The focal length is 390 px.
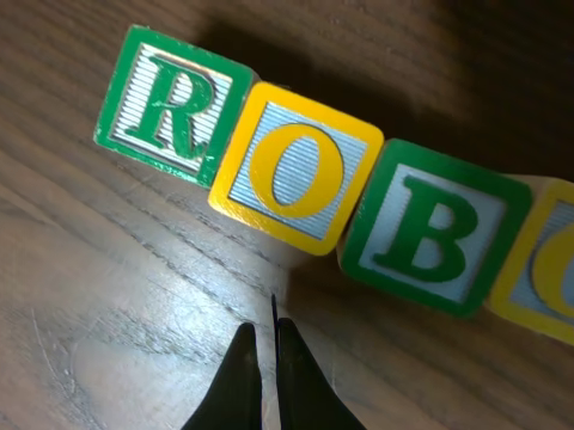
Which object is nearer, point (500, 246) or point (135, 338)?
point (500, 246)

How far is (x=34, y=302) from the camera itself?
126mm

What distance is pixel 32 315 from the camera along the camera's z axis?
0.415ft

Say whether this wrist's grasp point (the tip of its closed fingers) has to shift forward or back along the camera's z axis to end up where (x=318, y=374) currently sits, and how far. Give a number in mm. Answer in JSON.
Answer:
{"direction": "back", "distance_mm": 25}

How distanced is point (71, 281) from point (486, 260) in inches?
4.72

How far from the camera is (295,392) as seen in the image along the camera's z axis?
63 mm

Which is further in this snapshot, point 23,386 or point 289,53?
point 23,386

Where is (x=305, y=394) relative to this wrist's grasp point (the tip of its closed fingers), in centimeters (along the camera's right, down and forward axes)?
(1.1, -0.6, -3.2)

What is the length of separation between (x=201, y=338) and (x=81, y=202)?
0.190ft

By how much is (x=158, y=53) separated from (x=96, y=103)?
0.146 ft

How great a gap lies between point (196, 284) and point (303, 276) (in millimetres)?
33

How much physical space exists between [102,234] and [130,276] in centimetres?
1.6

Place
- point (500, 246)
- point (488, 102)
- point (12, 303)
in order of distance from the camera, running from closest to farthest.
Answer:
point (500, 246), point (488, 102), point (12, 303)

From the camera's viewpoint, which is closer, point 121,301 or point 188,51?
point 188,51

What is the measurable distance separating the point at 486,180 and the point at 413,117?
3.5 cm

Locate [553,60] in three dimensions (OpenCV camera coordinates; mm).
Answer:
(67, -39, 103)

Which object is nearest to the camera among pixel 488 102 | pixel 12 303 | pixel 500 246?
pixel 500 246

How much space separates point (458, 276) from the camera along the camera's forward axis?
82 mm

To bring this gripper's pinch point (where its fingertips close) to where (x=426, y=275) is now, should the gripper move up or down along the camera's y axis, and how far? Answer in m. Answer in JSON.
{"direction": "up", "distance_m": 0.022}

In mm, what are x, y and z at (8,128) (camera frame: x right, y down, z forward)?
(-90, -28, 118)

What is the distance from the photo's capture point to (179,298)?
0.121 m

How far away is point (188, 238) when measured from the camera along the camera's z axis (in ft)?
0.387

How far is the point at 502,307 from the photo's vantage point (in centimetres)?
8.2

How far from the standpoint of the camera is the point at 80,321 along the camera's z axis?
0.410 feet

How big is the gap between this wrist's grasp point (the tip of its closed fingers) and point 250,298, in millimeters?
26

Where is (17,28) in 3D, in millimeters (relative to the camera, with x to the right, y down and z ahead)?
(-84, -59, 114)

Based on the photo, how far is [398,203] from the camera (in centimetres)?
8.1
